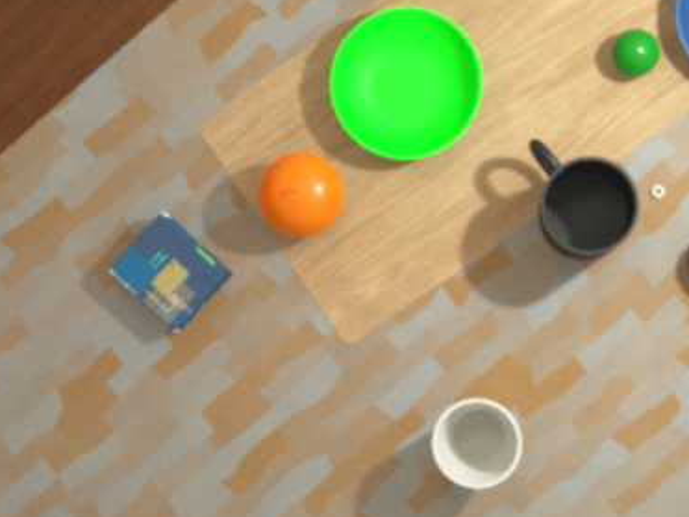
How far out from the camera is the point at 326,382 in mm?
1211

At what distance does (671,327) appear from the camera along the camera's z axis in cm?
117.3

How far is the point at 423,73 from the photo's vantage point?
1.21 meters

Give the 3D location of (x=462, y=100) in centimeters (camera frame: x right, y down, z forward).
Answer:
(10.6, -14.1, 119.3)

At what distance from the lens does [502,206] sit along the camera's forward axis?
1.20 m

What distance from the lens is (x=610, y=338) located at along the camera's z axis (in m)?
1.18

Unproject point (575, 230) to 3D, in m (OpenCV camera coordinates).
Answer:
(0.207, -0.025, 1.184)

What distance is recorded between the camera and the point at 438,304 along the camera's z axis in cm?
120.1

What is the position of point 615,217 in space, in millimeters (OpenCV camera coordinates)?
(243, -37, 1180)

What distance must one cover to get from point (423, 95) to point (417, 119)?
2.2 cm

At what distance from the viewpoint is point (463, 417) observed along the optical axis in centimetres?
118.9

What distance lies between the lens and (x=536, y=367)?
1187 mm

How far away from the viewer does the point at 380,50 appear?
3.972ft
